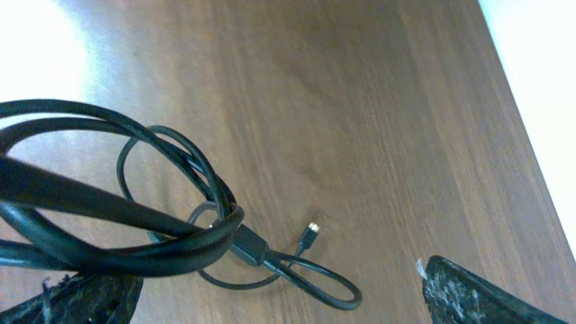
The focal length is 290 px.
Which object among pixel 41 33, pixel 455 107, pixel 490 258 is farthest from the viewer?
pixel 455 107

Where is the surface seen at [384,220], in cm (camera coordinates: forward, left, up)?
(36.2, -12.3, -7.4)

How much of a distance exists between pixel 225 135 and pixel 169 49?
0.415 feet

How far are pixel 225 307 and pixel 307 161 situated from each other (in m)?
0.186

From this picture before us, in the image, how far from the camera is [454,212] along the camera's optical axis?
0.383 metres

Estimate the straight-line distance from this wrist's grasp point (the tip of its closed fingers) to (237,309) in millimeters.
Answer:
253

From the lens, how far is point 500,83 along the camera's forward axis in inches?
17.42

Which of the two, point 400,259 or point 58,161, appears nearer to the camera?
point 58,161

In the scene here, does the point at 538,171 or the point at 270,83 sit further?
the point at 538,171

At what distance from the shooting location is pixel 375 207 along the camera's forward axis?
0.363 meters

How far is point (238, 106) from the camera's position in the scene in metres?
0.356

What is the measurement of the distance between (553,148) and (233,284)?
0.466 meters

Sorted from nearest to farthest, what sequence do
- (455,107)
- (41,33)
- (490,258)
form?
(41,33) < (490,258) < (455,107)

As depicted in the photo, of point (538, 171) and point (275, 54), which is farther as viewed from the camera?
point (538, 171)

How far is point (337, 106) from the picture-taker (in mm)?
382

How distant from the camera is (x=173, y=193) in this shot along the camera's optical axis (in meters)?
0.321

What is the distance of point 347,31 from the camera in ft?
1.339

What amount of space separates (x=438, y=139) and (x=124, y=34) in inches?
16.74

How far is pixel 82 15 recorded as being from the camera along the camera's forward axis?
342mm

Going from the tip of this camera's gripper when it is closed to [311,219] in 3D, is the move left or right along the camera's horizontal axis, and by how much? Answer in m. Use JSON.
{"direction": "right", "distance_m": 0.031}

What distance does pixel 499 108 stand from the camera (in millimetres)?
432

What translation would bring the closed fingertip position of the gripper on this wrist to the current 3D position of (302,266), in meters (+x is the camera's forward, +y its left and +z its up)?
(0.237, -0.020, -0.085)

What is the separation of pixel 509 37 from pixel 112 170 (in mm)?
573

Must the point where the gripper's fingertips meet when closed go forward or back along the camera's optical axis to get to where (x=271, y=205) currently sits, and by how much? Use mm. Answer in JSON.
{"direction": "forward", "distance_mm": 244}

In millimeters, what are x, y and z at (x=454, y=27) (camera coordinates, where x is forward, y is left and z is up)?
(447, -260, 207)

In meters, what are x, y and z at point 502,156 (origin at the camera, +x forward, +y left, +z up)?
(0.416, -0.312, 0.008)

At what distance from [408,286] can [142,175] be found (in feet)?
1.099
